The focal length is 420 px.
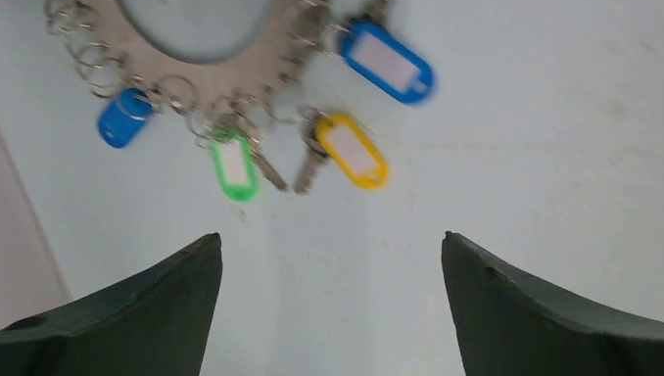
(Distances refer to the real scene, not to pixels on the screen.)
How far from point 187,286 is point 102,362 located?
0.04 m

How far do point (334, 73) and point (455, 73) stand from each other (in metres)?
0.06

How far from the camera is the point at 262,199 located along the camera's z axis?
26.2cm

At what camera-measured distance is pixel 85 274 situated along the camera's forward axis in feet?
1.14

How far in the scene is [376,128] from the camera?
0.721 ft

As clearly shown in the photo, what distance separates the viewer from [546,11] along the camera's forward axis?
0.572 ft

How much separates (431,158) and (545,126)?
0.06m

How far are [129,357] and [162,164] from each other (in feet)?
0.66

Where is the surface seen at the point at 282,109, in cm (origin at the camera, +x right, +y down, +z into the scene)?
(-2.6, -4.2, 22.7)

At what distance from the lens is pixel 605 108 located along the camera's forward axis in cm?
18.8

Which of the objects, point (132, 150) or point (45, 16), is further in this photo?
point (132, 150)

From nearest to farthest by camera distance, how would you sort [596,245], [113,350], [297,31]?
[113,350] → [297,31] → [596,245]

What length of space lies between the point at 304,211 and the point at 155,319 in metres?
0.17

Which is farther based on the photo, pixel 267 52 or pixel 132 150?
pixel 132 150

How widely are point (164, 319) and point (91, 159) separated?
0.722 feet

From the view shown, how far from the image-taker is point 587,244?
22.5 centimetres

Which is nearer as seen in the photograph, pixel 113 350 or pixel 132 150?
pixel 113 350

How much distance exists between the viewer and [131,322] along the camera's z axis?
8.4cm

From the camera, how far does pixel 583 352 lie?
0.212 ft

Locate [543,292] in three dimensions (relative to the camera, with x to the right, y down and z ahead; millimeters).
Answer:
(46, 23, 91)

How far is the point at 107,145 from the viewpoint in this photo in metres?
0.27

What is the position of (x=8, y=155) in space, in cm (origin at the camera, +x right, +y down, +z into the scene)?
(-22.8, -2.3, 29.6)

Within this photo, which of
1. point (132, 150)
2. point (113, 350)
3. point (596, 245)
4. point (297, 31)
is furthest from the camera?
point (132, 150)
